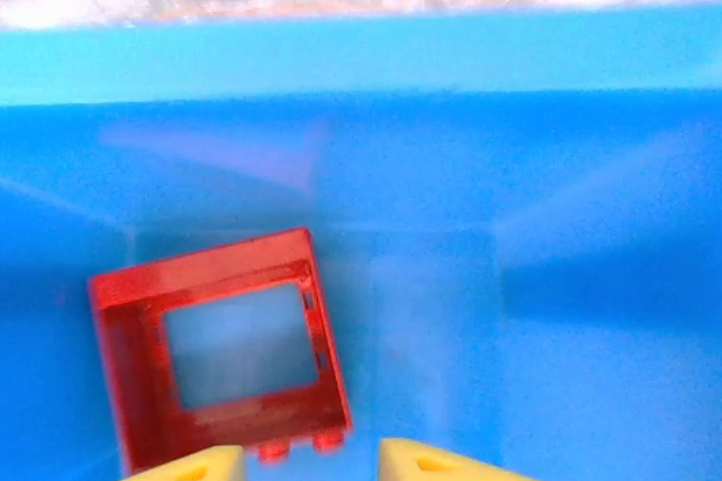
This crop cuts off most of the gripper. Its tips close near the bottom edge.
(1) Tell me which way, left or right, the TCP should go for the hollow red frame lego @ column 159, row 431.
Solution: left
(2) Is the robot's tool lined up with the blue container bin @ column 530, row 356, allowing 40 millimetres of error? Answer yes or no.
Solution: no
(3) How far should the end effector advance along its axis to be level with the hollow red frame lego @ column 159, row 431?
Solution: 2.4 inches
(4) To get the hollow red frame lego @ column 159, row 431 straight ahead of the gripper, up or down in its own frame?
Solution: down
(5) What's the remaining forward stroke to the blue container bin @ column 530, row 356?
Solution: 2.2 inches
